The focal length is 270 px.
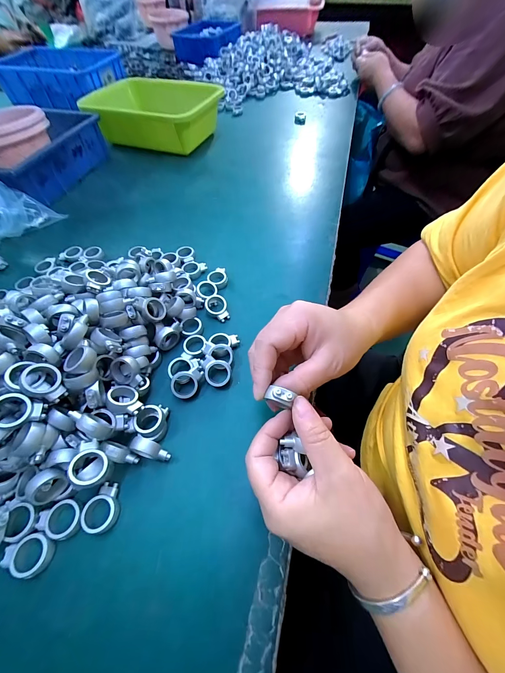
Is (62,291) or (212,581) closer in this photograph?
(212,581)

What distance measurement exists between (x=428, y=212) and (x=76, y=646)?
3.433 ft

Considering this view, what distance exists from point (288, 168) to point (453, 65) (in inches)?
15.12

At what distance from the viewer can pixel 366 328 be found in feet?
0.75

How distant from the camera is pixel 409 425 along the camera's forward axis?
20.7cm

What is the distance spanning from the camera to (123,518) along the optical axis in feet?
0.70

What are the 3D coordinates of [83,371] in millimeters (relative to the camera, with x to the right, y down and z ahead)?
(-141, 29, 222)

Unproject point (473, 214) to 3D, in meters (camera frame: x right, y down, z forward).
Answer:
(0.188, -0.104, 0.227)

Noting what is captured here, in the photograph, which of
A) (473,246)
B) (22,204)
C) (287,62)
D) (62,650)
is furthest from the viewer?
(287,62)

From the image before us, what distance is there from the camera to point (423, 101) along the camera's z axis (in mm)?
578

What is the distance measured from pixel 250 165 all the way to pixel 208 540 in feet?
1.94

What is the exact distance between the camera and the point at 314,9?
0.84 m

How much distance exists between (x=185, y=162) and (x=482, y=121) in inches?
25.14

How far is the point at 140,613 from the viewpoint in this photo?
7.18 inches

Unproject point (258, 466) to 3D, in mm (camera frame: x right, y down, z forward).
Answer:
(4, 87, 178)

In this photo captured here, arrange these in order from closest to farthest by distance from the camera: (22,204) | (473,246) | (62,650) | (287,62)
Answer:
(62,650)
(473,246)
(22,204)
(287,62)

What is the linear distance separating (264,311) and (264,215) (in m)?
0.21

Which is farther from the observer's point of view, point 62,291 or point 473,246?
point 62,291

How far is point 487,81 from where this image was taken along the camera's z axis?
51.4 centimetres

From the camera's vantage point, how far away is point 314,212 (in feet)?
1.43

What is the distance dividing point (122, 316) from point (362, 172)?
82.9 cm

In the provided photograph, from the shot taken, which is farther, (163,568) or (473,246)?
(473,246)

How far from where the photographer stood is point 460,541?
147mm
